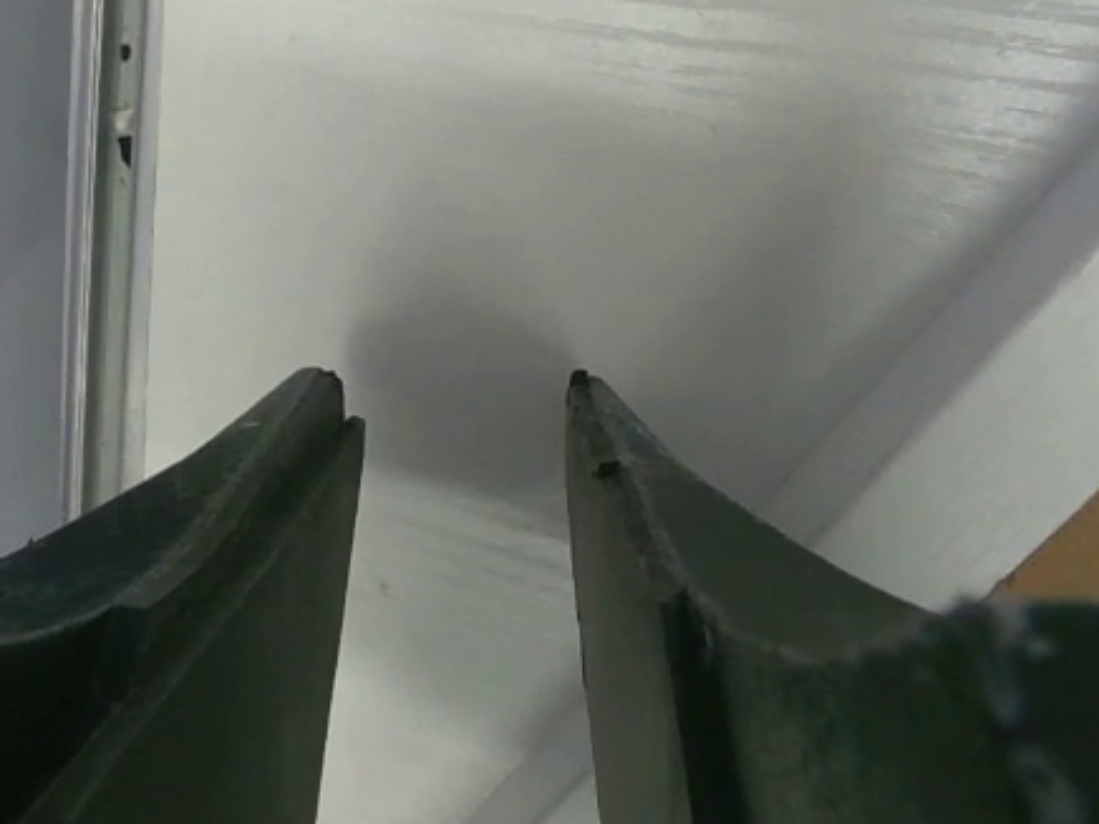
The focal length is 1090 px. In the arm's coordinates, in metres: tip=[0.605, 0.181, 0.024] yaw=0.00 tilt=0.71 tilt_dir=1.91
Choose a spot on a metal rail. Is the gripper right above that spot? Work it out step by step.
Metal rail: at (114, 81)
Going straight down, the gripper lands at: (468, 379)
Error right in the picture ≈ -0.056 m
Error up in the picture ≈ 0.041 m
Picture right, in the arm's axes = (cos(yaw), sin(yaw)) = (cos(0.00), sin(0.00)) = (1.000, 0.000)
Picture up, in the arm's axes = (-sin(yaw), cos(yaw)) = (0.000, 1.000)
Move = error right × picture right + error up × picture up = -0.056 × (1.000, 0.000) + 0.041 × (0.000, 1.000) = (-0.056, 0.041) m
Target = tip + move = (0.605, 0.181) + (-0.056, 0.041) = (0.549, 0.222) m
Distance to move = √((-0.056)² + 0.041²) = 0.069 m
Lined up (within 0.02 m)? 0.069 ≥ 0.02, so no
